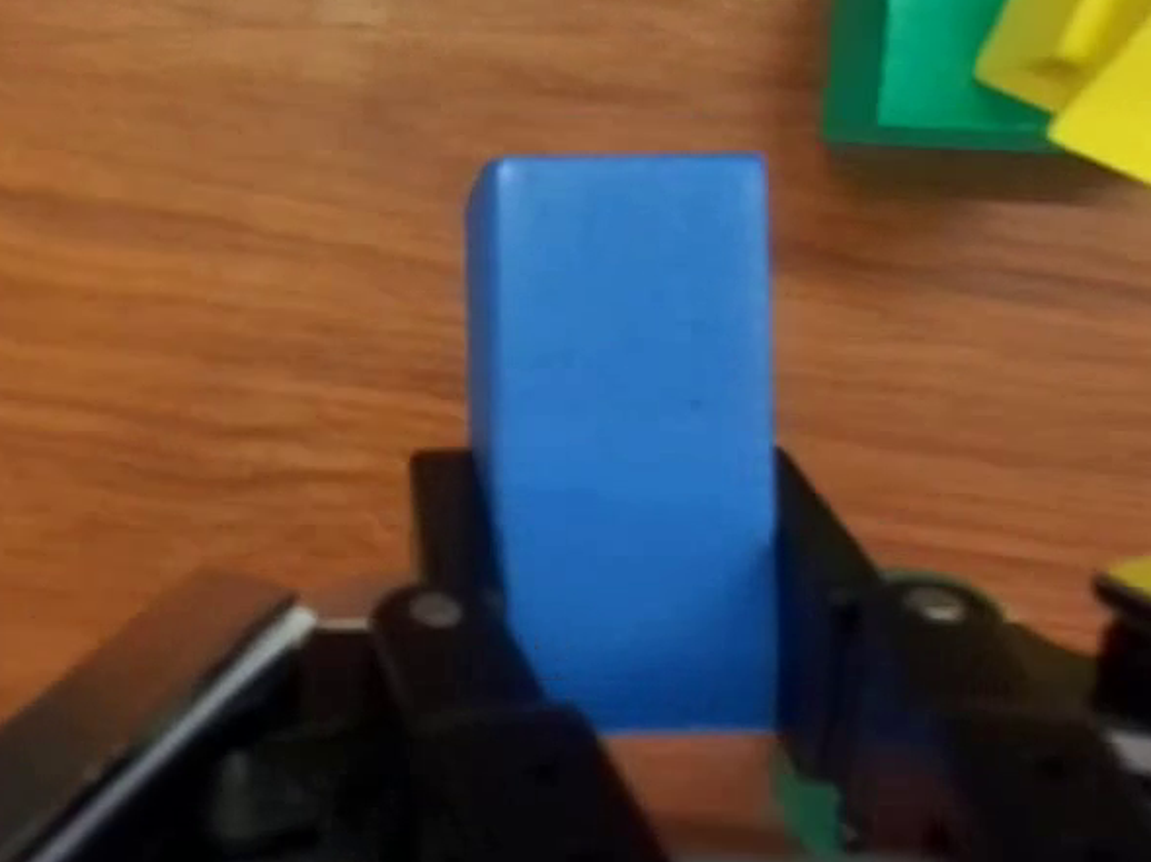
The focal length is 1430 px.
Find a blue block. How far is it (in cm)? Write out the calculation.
Location: (629, 443)
Endpoints: (614, 156), (629, 735)
Span in the image = √((629 - 614)² + (735 - 156)²) = 579 px
Real span ≈ 6.3 cm
Depth = focal length × real span / span in the image = 1430 × 6.3 / 579 = 15.6 cm
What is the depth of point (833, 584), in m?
0.138
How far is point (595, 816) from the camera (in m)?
0.091
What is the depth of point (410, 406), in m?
0.262
